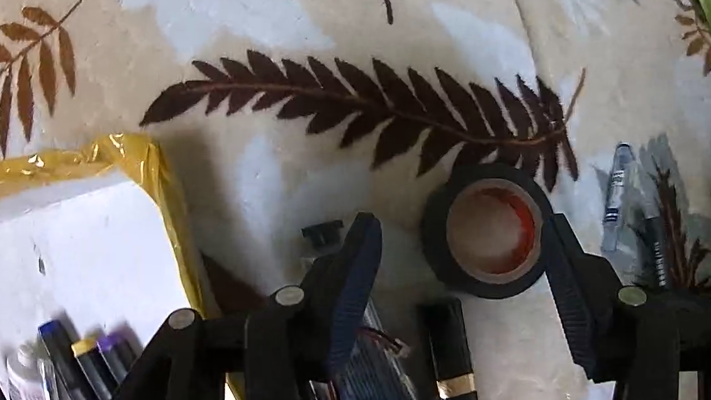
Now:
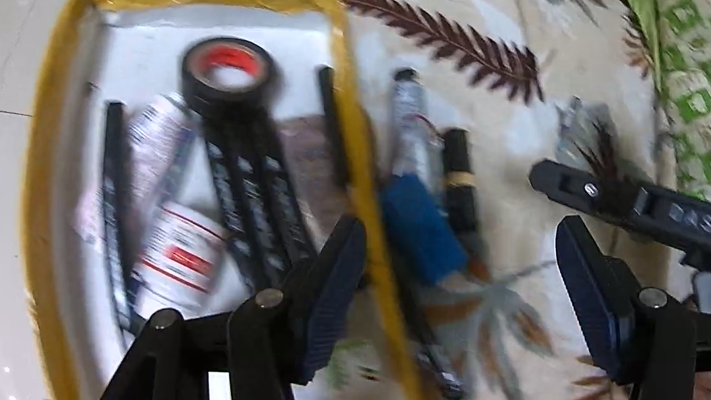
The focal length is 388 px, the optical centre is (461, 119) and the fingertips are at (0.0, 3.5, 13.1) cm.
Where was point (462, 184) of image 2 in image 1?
[458, 394]
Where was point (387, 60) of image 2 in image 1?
[291, 193]
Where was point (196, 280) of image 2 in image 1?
out of view
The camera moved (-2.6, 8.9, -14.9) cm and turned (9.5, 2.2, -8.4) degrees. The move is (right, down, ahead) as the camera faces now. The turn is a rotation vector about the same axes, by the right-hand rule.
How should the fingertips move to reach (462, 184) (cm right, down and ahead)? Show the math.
Match in image 1: (458, 394)
Lens distortion: too large to triangulate
Depth by eye ~ 25.9 cm
Right of the camera = (x - centre x) * depth / focal length = (462 - 461) * 25.9 / 388 = 0.1 cm
Down from the camera = (y - centre y) * depth / focal length = (184 - 119) * 25.9 / 388 = 4.3 cm
Offset = (right, down, depth) - fingertips = (0.1, 4.3, 25.9) - (0.0, 3.5, 13.1) = (0.1, 0.8, 12.8) cm
Between the fingers? no
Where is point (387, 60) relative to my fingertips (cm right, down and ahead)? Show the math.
Match in image 1: (291, 193)
Lens distortion: large, but it mostly cancels out here
Without the rotation = (291, 193) rotated by (-9.5, -2.2, 8.4) degrees = (251, 235)
Parallax in y = 235 - 60 = 175 px
Pixels from centre = 235 - 119 = 116 px
Depth = (focal length * move down - pixels from centre * move ahead) / parallax = (388 * 8.9 - 116 * (-14.9)) / 175 = (3453.2 - (-1728.4)) / 175 = 5181.6 / 175 = 29.6 cm
Right of the camera ~ -5.7 cm
Down from the camera ~ -4.7 cm
Offset = (right, down, depth) - fingertips = (-5.7, -4.7, 29.6) - (0.0, 3.5, 13.1) = (-5.7, -8.2, 16.5) cm
Between the fingers? no
